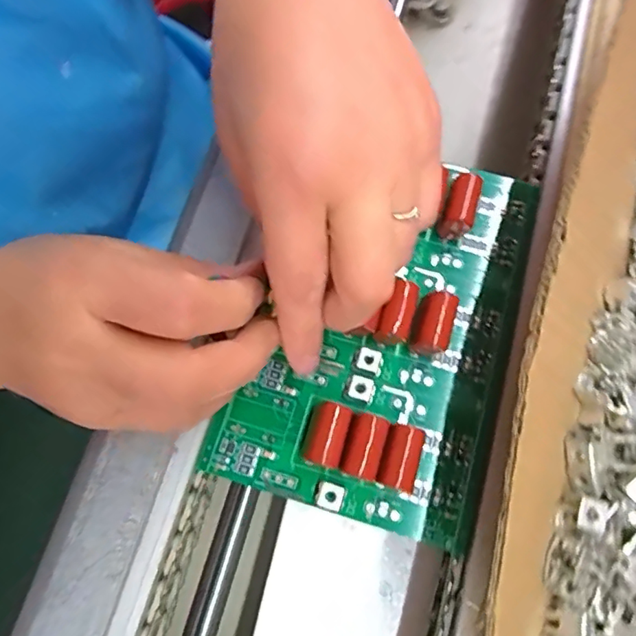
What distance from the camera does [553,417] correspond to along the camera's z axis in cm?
19.7

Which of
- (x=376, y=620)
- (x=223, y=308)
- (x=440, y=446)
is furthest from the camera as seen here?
(x=376, y=620)

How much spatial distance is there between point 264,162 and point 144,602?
0.18m

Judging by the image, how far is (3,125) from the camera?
0.739 feet

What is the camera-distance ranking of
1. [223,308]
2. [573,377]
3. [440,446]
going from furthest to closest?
[440,446], [573,377], [223,308]

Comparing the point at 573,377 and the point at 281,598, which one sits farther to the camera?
the point at 281,598

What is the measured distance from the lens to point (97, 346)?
0.547 feet

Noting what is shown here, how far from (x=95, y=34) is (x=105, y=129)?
0.04 metres

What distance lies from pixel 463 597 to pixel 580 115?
0.791 feet

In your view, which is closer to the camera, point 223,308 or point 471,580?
point 223,308

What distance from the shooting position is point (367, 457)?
0.716ft

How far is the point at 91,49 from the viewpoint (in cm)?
23.3

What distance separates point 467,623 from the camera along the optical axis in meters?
0.21

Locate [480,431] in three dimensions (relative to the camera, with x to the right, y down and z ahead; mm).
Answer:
(74, 52, 239)

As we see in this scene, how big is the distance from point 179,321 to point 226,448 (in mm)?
96

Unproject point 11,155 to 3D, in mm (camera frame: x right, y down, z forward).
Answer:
(-137, -73, 235)

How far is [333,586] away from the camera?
10.66 inches

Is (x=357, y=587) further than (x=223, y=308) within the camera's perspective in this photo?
Yes

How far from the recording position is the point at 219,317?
17.4 centimetres

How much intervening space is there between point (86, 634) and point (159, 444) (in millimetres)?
77

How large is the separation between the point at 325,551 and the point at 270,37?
238 mm

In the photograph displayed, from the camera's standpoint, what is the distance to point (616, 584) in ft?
0.58

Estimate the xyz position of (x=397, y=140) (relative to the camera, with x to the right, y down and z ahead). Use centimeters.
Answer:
(2.6, -5.7, 17.0)
